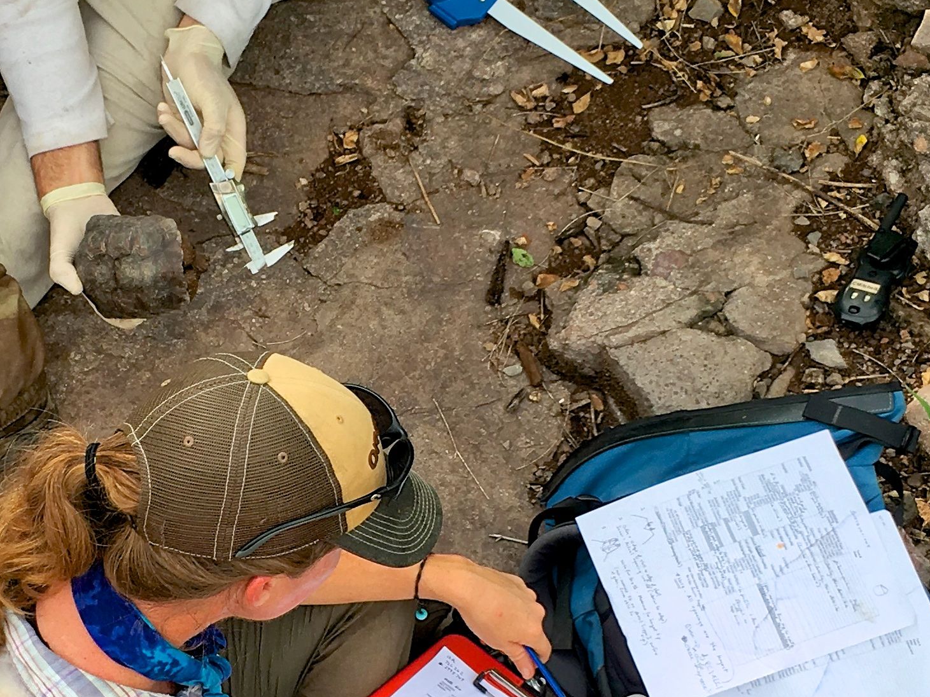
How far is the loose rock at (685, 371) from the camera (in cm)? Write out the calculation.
Edges: (606, 379), (771, 357)
Physical span: about 34.8 cm
Apparent span = sqrt((771 - 606)^2 + (379 - 357)^2) = 166 px
Focal length: about 1480 px
Depth = focal length * physical span / apparent span = 1480 * 34.8 / 166 = 310.3 cm
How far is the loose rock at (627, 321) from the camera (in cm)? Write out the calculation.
Edges: (559, 367), (703, 294)
Physical span: about 34.7 cm
Apparent span = sqrt((703 - 559)^2 + (367 - 294)^2) = 161 px
Depth = focal length * physical span / apparent span = 1480 * 34.7 / 161 = 319.0 cm
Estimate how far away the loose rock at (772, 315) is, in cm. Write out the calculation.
Edges: (723, 313), (806, 314)
Physical span: about 17.6 cm
Apparent span = sqrt((806 - 723)^2 + (314 - 313)^2) = 83 px
Depth = focal length * physical span / apparent span = 1480 * 17.6 / 83 = 313.8 cm
